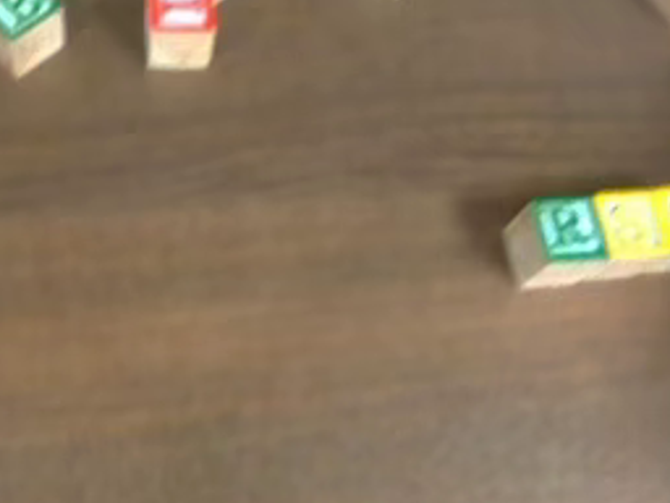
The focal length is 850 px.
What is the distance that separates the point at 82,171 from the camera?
1.227ft

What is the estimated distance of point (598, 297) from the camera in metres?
0.412

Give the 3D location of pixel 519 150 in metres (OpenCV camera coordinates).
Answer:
(0.090, -0.051, 0.433)

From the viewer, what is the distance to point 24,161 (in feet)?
1.211

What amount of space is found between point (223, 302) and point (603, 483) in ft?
0.577

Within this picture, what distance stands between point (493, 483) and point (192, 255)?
157mm

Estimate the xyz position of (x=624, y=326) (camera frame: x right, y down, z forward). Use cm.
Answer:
(13.0, 3.3, 40.9)

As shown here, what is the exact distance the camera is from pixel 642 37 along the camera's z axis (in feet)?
1.577

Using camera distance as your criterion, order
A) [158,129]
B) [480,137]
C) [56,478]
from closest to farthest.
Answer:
1. [56,478]
2. [158,129]
3. [480,137]

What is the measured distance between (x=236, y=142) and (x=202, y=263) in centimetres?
6.3

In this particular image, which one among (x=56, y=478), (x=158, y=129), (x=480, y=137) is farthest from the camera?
(x=480, y=137)

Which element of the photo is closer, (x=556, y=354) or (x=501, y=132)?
(x=556, y=354)

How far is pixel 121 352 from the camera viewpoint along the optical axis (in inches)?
13.76

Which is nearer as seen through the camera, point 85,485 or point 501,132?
point 85,485

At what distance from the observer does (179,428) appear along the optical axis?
1.128ft

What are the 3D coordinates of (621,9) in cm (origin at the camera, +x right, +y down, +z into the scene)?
(15.8, -13.5, 48.6)

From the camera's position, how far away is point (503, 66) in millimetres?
452

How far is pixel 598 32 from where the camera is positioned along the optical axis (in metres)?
0.476

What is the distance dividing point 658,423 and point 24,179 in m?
0.298

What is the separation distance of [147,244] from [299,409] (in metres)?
0.096

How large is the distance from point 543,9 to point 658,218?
0.470 ft

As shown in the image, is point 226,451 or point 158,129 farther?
point 158,129

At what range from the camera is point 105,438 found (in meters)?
0.336
